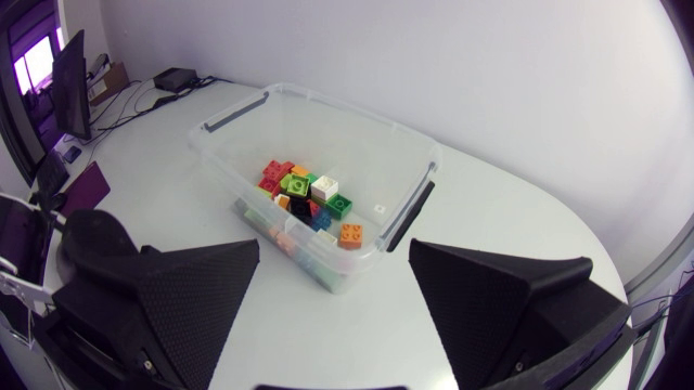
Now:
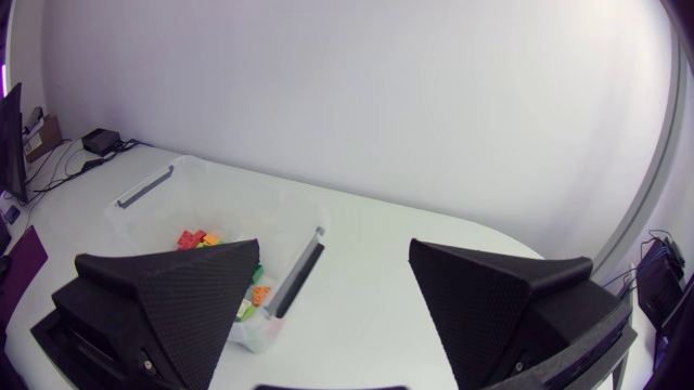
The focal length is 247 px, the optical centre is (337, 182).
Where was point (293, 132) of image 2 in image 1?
[390, 74]
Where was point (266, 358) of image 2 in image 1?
[343, 300]
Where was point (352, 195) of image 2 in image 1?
[443, 146]
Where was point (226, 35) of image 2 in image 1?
out of view
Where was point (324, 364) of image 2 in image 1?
[401, 314]
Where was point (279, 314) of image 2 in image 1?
[390, 247]
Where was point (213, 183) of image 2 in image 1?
[312, 112]
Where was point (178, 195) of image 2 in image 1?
[270, 123]
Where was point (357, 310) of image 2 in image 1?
hidden
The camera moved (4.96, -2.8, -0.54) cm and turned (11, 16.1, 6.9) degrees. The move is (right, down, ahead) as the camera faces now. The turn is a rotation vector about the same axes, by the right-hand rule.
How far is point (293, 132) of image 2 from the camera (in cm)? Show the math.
In image 1: (390, 74)
Lens distortion: too large to triangulate
Depth by eye ≈ 59.2 cm
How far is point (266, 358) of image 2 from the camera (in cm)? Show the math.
In image 1: (343, 300)
Lens distortion: too large to triangulate
Depth by eye ≈ 27.4 cm
